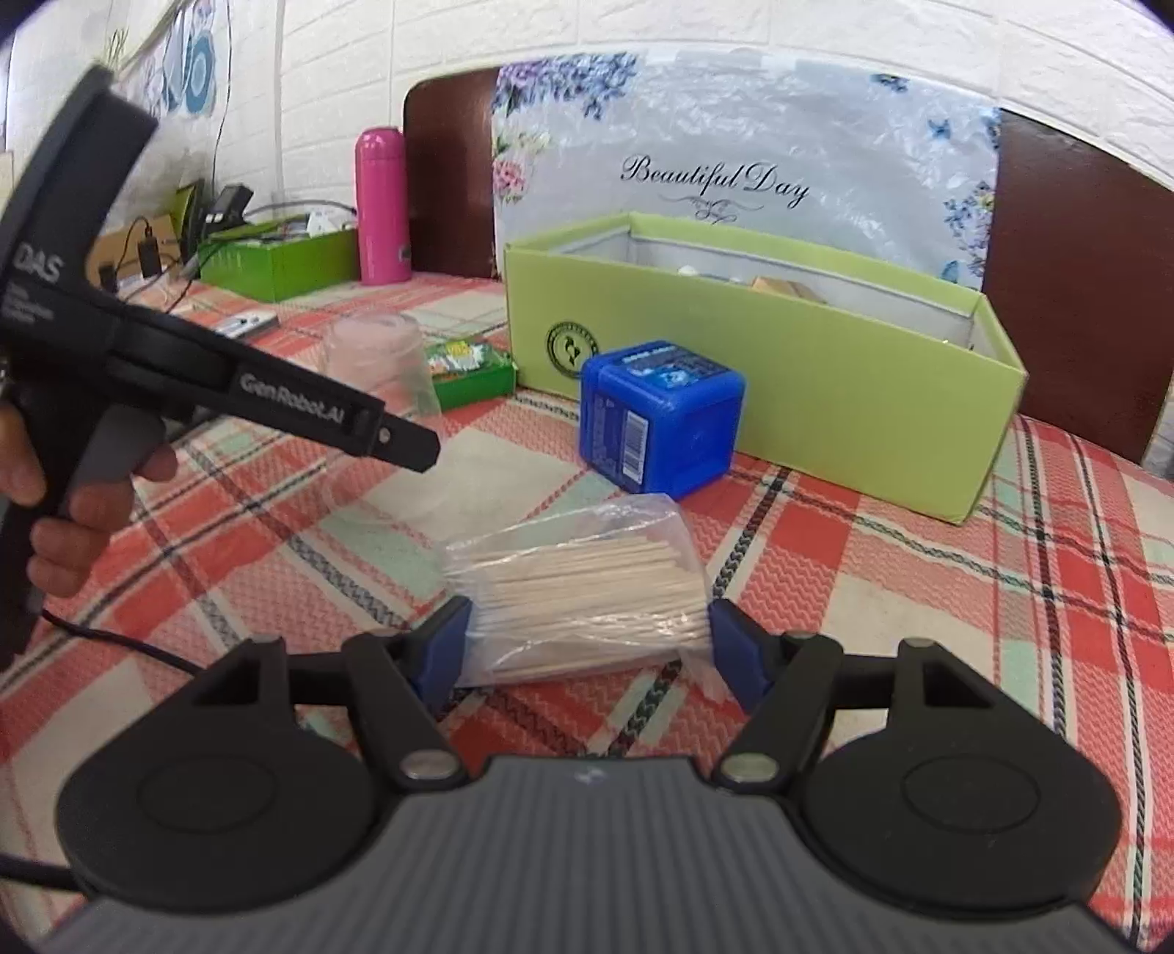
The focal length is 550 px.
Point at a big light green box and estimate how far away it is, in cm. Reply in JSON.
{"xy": [870, 405], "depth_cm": 22.7}
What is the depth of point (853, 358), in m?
0.220
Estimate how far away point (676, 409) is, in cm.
21.3
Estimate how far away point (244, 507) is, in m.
0.230
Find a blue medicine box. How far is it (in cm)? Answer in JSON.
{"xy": [658, 409], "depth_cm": 21.3}
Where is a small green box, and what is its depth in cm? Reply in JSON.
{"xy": [258, 269], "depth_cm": 52.6}
